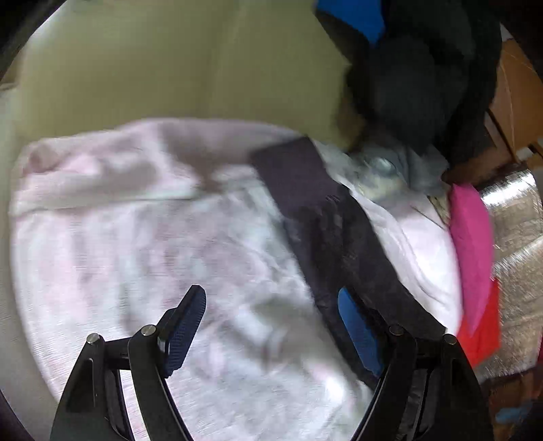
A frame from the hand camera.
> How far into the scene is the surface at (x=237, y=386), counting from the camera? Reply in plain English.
Seen from the camera, the surface at (x=237, y=386) lies at a depth of 10.4 cm.
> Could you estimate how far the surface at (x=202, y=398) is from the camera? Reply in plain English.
The distance from the camera to the surface at (x=202, y=398) comes out to 9.1 cm.
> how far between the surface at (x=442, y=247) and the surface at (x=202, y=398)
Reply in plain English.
The Euclidean distance from the surface at (x=442, y=247) to the surface at (x=202, y=398) measures 56.3 cm.
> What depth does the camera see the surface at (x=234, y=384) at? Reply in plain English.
By my estimate, the surface at (x=234, y=384) is 10.4 cm from the camera.
